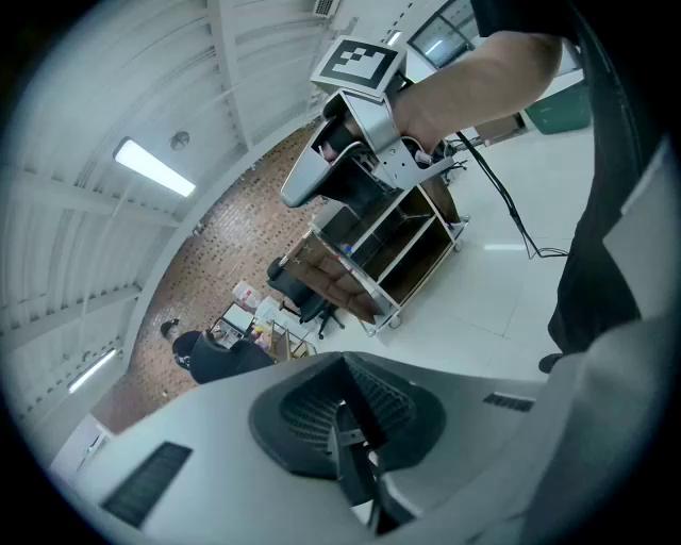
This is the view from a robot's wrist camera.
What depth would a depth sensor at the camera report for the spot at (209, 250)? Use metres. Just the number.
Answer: 3.33
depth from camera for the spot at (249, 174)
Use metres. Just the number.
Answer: 3.31
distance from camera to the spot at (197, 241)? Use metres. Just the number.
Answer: 3.25
